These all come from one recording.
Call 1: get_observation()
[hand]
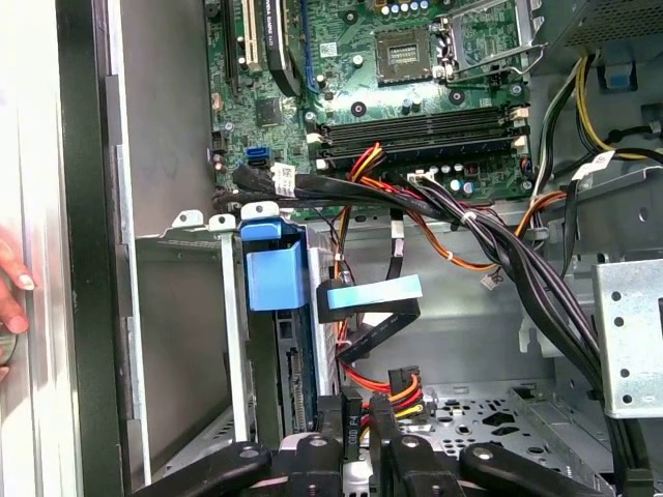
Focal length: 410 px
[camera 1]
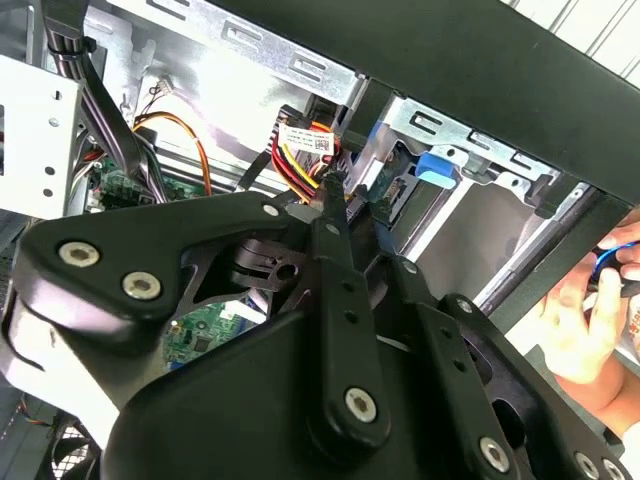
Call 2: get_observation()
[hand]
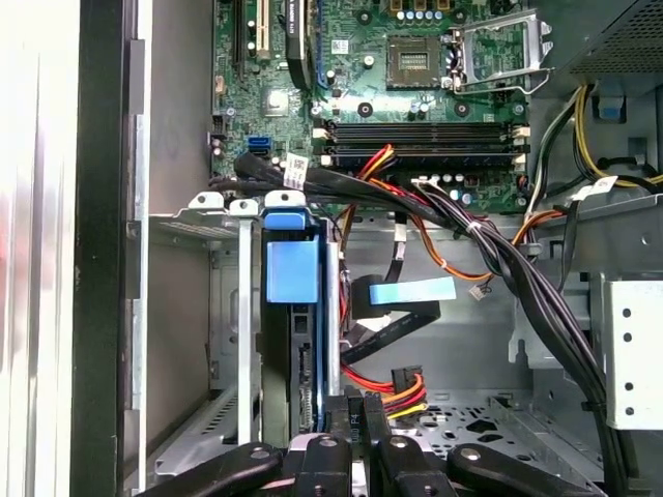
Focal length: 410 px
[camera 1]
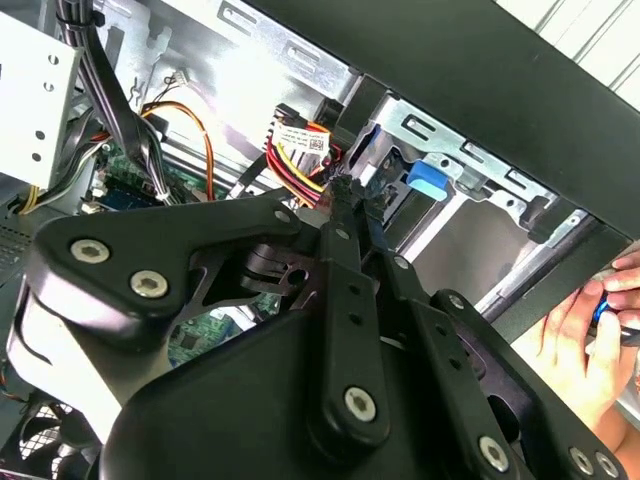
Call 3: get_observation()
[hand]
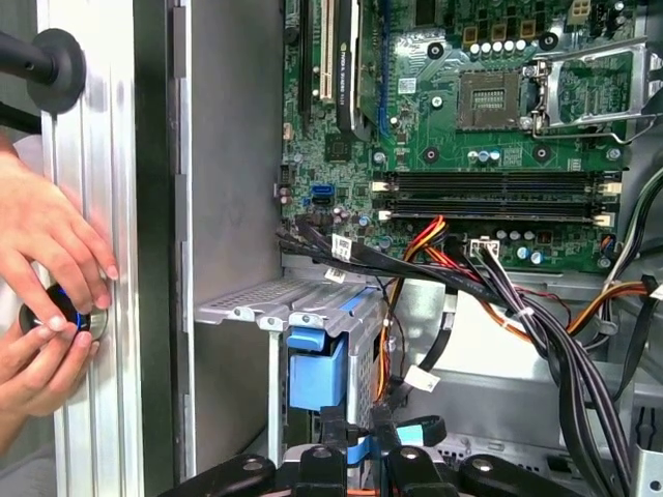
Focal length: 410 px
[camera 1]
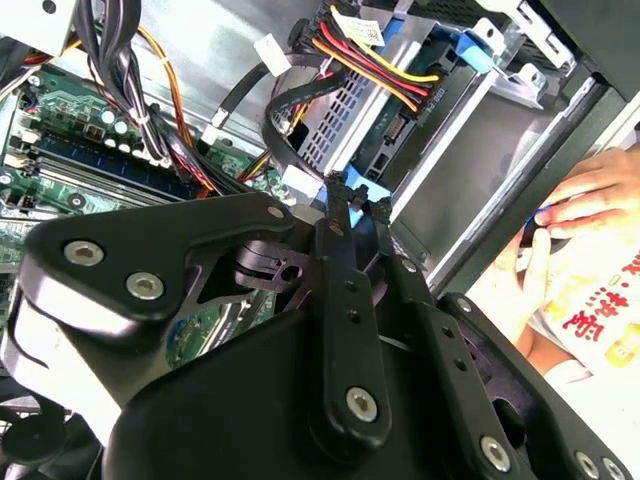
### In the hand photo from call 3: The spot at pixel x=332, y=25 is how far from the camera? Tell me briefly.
Somewhere near 30.2 cm.

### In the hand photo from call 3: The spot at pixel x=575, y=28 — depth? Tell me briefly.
It's roughly 26.5 cm from the lens.

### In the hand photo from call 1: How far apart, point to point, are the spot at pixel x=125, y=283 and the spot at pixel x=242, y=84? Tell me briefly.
That's roughly 21.2 cm.

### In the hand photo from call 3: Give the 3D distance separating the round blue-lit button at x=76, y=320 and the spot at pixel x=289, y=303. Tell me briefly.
Roughly 29.0 cm.

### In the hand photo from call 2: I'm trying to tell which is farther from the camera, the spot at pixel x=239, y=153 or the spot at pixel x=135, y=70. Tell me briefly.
The spot at pixel x=239, y=153 is further away.

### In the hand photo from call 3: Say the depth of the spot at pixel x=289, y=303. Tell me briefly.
Close to 23.0 cm.

